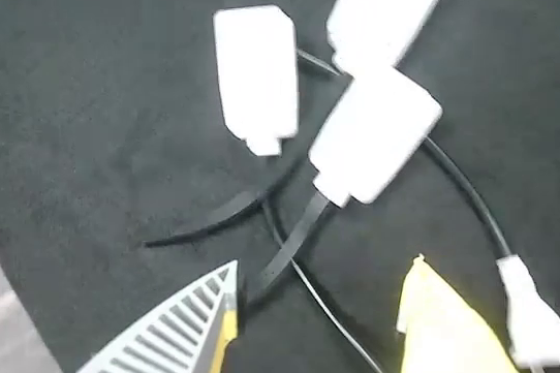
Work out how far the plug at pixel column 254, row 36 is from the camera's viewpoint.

~20 cm.

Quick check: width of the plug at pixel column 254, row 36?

~3 cm.

